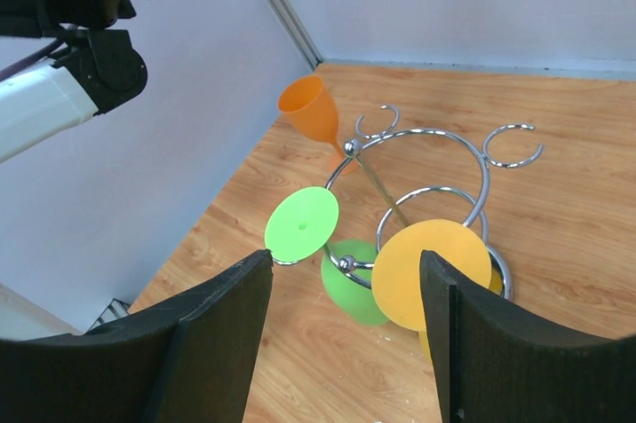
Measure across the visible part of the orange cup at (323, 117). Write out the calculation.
Real size: about 6.9 cm
Opposite edges: (303, 134), (336, 106)
Apparent size = sqrt((336 - 303)^2 + (134 - 106)^2) = 43 px
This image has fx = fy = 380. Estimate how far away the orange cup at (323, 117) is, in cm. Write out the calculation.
Depth = focal length * real size / apparent size = 380 * 6.9 / 43 = 61.0 cm
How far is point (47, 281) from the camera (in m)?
0.69
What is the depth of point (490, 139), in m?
0.60
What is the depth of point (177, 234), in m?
0.85
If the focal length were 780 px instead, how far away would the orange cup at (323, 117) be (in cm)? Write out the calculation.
Depth = focal length * real size / apparent size = 780 * 6.9 / 43 = 125.2 cm
